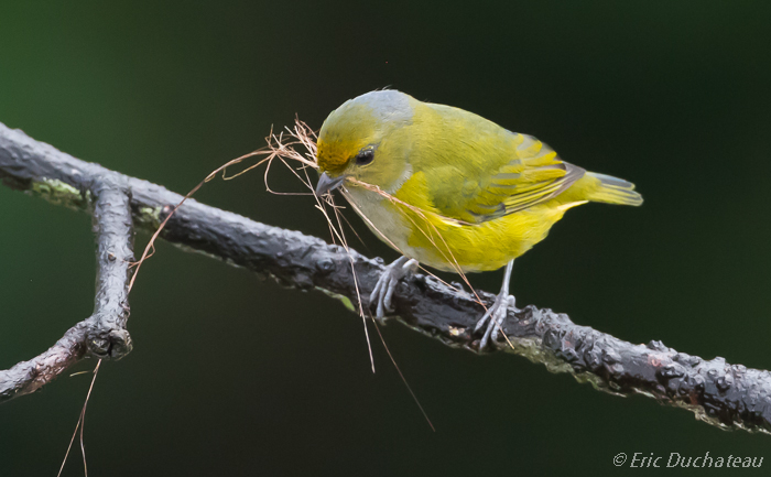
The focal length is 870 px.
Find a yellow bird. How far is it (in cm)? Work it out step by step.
Position in the image: (451, 187)
Endpoints: (318, 150), (640, 203)
Size in the image = √((640 - 318)² + (203 - 150)²) = 326 px
True size ≈ 9.0 cm
Distance = focal length · true size / size in the image = 870 · 9.0 / 326 = 24.0 cm
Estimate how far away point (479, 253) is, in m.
0.24
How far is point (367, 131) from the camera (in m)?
0.22
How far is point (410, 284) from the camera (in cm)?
25.9
